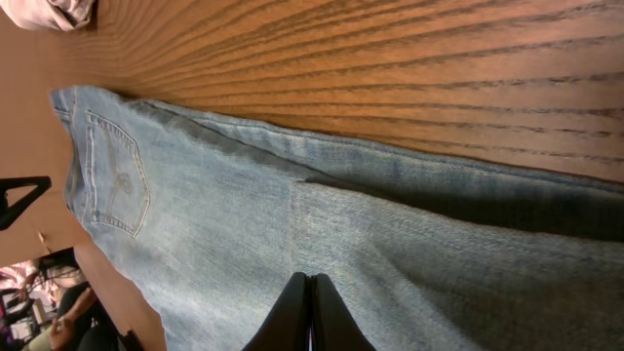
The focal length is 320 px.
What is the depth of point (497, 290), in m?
0.114
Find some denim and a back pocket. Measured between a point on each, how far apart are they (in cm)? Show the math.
Denim: pixel (466, 248), depth ≈ 11.7 cm
Back pocket: pixel (115, 179), depth ≈ 36.9 cm
Difference in the image plane ≈ 28.7 cm
Depth difference = 36.9 - 11.7 = 25.2 cm
Straight-line distance = sqrt(difference in the image plane^2 + depth difference^2) = sqrt(28.7^2 + 25.2^2) = 38.2 cm
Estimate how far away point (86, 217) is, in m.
0.425
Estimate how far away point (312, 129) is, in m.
0.169
